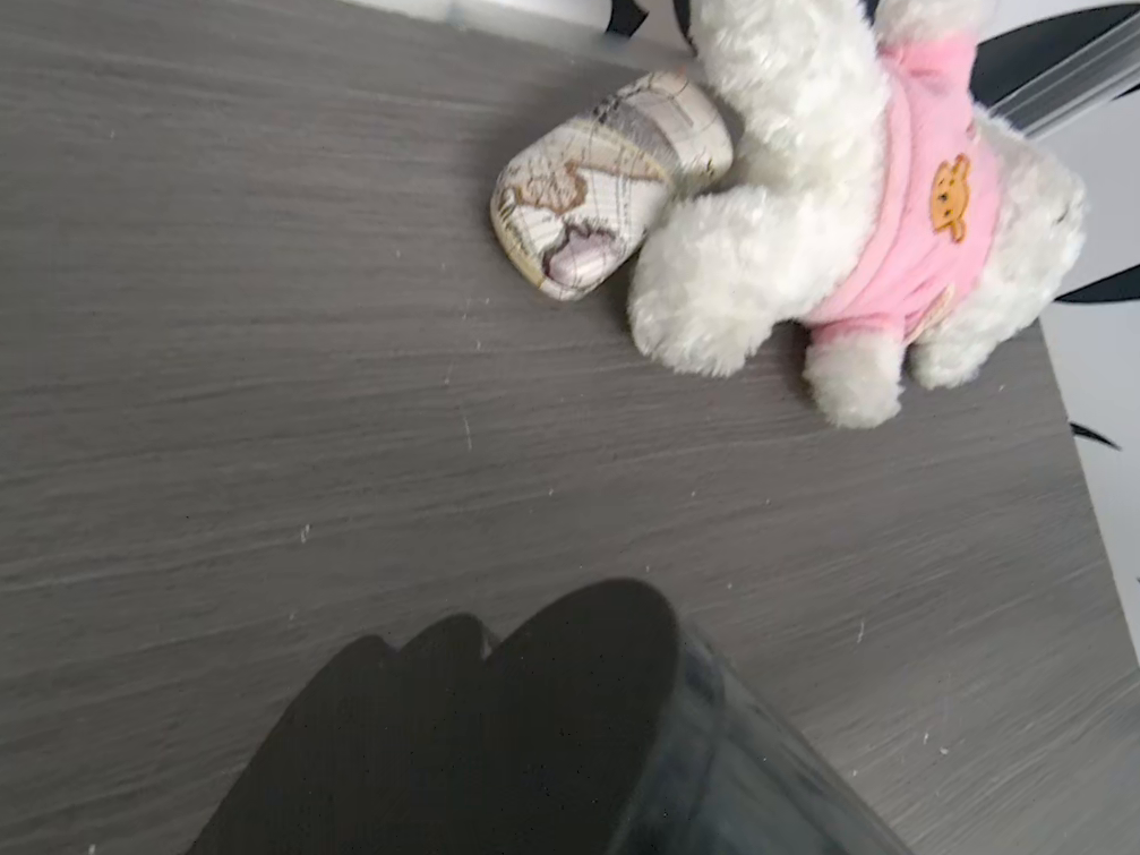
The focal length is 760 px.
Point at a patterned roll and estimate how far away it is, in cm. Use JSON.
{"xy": [585, 189], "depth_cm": 33.4}
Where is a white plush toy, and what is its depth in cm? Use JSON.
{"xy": [894, 223], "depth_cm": 37.6}
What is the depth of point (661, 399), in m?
0.379
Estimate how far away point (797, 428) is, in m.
0.429
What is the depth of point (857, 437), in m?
0.456
